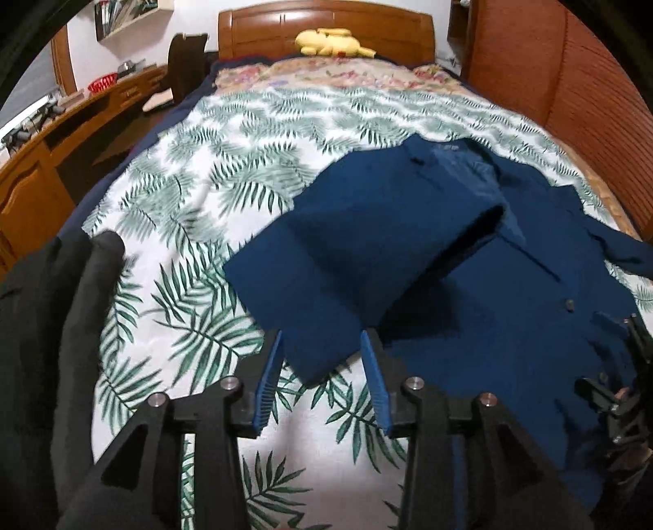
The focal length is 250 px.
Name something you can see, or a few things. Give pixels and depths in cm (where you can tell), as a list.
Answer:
- wooden headboard (261,24)
- sleeve cuff (326,294): 18.3 cm
- bed (229,171): 32.6 cm

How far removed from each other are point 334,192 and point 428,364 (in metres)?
0.180

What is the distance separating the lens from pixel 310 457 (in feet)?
0.415

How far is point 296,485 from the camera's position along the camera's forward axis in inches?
4.46

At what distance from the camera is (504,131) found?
498 millimetres

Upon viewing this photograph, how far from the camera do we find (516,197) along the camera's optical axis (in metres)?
0.313

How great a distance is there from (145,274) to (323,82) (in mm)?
999

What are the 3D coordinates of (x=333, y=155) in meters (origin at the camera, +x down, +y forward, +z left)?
(-0.182, 0.363, -0.013)

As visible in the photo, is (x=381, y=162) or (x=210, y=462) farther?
(x=381, y=162)

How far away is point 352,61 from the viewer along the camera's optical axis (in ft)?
3.313

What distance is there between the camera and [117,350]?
162 mm

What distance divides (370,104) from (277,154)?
40.8 cm

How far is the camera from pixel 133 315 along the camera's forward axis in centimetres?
18.6

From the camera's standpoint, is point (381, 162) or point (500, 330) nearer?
point (500, 330)

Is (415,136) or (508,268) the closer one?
(508,268)

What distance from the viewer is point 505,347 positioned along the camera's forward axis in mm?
160

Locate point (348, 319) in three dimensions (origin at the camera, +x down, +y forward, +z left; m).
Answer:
(0.034, 0.173, -0.017)

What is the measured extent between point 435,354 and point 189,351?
0.191 m
